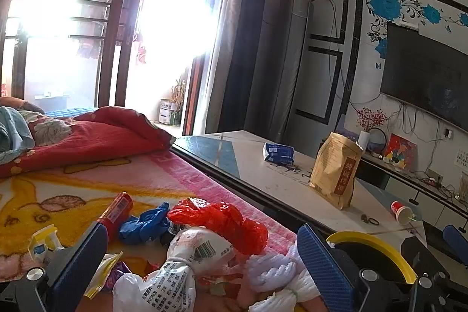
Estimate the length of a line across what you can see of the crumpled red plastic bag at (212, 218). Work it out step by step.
True size ≈ 13.2 cm
Opposite edges: (178, 203), (267, 242)
Size in pixels = √((267 - 178)² + (242 - 203)²) = 97 px
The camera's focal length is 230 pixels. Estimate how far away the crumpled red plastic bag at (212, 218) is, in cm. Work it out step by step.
Depth = focal length × true size / size in pixels = 230 × 13.2 / 97 = 31.3 cm
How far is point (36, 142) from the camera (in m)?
0.46
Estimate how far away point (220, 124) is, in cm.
206.4
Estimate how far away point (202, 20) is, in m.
1.81
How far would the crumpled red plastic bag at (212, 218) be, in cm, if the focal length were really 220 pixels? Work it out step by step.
Depth = focal length × true size / size in pixels = 220 × 13.2 / 97 = 29.9 cm
